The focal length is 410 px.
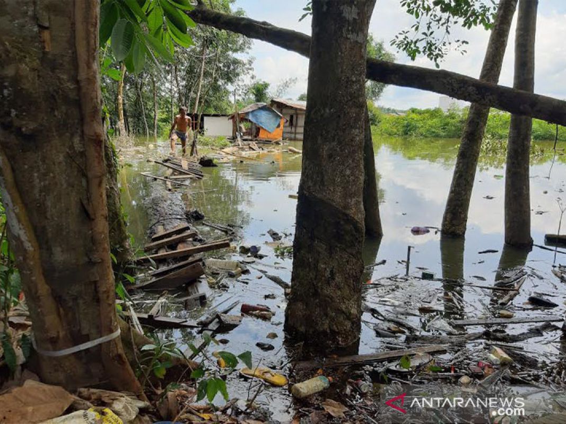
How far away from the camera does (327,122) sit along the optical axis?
3.64 metres

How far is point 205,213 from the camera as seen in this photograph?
9878mm

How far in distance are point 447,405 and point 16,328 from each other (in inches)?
115

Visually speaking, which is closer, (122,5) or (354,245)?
(122,5)

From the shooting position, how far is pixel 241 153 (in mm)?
23223

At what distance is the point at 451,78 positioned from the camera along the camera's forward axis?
4.29 meters

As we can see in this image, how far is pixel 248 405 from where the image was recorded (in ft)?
10.2

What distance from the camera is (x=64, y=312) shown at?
1776mm

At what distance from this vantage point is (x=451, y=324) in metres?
4.74

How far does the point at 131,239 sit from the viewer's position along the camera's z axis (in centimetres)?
503

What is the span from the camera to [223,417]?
2762 millimetres

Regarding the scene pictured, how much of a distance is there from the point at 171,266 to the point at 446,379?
368 centimetres

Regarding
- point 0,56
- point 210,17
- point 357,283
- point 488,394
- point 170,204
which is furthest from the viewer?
point 170,204

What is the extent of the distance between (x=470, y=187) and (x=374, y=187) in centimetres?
202

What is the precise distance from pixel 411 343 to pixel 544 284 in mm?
3210

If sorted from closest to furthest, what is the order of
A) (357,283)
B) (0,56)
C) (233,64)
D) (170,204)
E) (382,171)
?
(0,56) → (357,283) → (170,204) → (382,171) → (233,64)

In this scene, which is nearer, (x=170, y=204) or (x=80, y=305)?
(x=80, y=305)

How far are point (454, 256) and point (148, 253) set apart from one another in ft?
17.7

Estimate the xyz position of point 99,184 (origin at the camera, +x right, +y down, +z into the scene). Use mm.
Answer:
(-766, -114, 1715)

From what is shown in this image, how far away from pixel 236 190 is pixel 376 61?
8.99 m

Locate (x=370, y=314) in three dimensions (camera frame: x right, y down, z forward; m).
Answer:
(1.06, 1.24, 4.96)

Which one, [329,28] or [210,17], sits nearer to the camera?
[329,28]

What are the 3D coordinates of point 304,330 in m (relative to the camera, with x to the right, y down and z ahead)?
(0.22, 1.18, 4.08)
